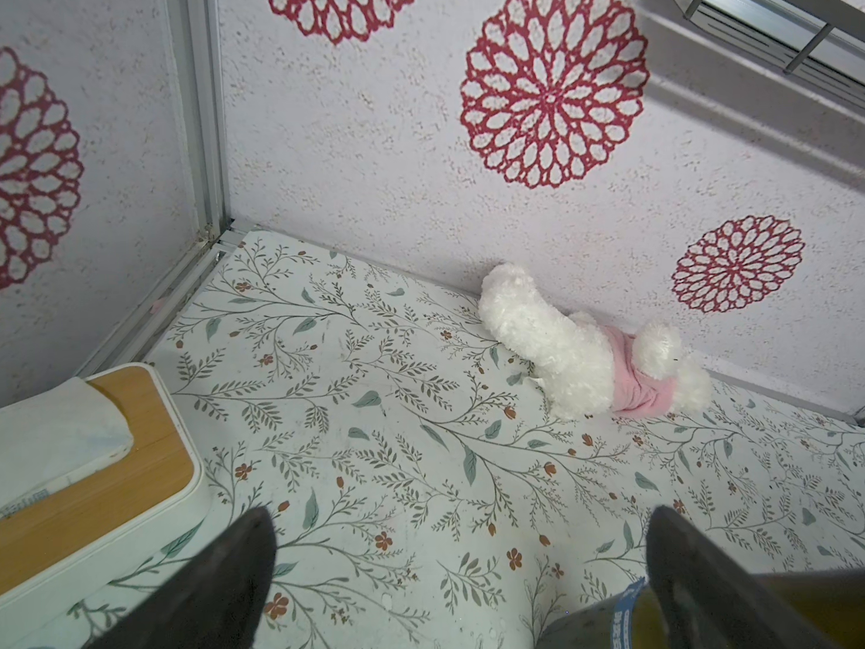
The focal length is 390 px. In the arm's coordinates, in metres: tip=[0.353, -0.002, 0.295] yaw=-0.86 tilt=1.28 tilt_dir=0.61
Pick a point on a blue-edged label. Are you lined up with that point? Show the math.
Blue-edged label: at (623, 611)
Going straight down, the gripper lands: below the image
Gap right in the image ≈ 0.158 m
Gap up in the image ≈ 0.017 m
Image right, in the arm's axes = (cos(yaw), sin(yaw)) = (cos(-0.86), sin(-0.86)) = (0.652, -0.758)
Image up, in the arm's axes = (-sin(yaw), cos(yaw)) = (0.758, 0.652)
Move = gap right × image right + gap up × image up = 0.158 × (0.652, -0.758) + 0.017 × (0.758, 0.652) = (0.116, -0.109) m
New position = tip + move = (0.353, -0.002) + (0.116, -0.109) = (0.469, -0.111) m
Length of the move = √(0.116² + (-0.109)²) = 0.159 m
Lined up (within 0.02 m)? 0.159 ≥ 0.02, so no
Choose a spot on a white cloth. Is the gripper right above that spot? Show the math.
White cloth: at (57, 435)
Going straight down, the gripper lands: below the image
Gap right in the image ≈ -0.214 m
Gap up in the image ≈ 0.097 m
Image right, in the arm's axes = (cos(yaw), sin(yaw)) = (cos(-0.86), sin(-0.86)) = (0.652, -0.758)
Image up, in the arm's axes = (-sin(yaw), cos(yaw)) = (0.758, 0.652)
Move = gap right × image right + gap up × image up = -0.214 × (0.652, -0.758) + 0.097 × (0.758, 0.652) = (-0.066, 0.225) m
New position = tip + move = (0.353, -0.002) + (-0.066, 0.225) = (0.287, 0.223) m
Length of the move = √((-0.066)² + 0.225²) = 0.234 m
Lined up (within 0.02 m)? 0.234 ≥ 0.02, so no
